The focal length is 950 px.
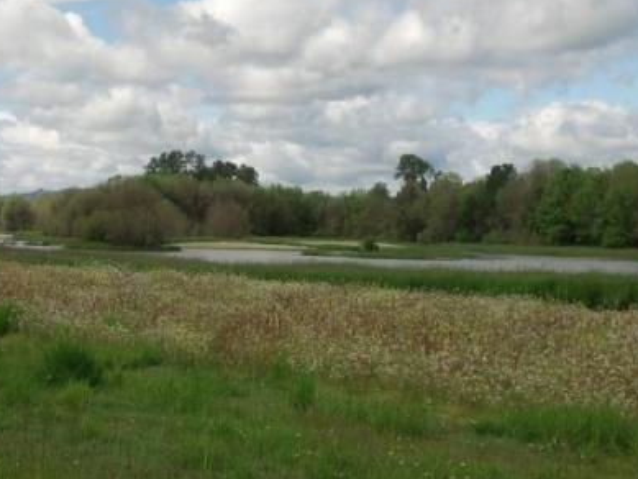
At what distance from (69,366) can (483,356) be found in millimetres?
6947

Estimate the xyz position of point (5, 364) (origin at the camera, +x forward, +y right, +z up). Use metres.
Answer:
(14.05, -4.74, -1.91)

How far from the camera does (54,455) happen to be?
8.60m

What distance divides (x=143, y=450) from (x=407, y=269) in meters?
44.5

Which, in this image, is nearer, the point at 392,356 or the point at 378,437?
the point at 378,437

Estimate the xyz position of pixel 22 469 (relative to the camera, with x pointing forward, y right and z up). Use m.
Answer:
(7.79, -2.47, -1.93)

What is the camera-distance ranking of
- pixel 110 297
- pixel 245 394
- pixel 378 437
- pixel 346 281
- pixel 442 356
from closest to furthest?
pixel 378 437
pixel 245 394
pixel 442 356
pixel 110 297
pixel 346 281

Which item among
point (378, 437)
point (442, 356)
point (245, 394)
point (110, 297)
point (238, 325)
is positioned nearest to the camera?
point (378, 437)

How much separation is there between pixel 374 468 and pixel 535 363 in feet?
26.6

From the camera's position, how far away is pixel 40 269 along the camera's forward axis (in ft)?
124

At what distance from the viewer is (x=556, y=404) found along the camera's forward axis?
12661mm

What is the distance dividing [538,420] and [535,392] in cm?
225

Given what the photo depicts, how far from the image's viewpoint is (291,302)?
25.3 metres

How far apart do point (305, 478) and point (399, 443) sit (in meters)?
2.17

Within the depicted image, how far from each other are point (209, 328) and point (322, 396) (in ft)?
24.7

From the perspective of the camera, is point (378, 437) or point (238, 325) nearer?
point (378, 437)

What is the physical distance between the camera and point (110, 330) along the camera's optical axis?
19.0m

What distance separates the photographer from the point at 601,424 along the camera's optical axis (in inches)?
443

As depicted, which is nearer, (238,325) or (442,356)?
(442,356)

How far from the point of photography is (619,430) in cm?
1118

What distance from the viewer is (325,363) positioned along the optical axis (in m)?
16.0

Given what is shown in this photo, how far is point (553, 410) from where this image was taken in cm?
1182

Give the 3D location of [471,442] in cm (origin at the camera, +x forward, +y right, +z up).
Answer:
(1085, 167, -224)
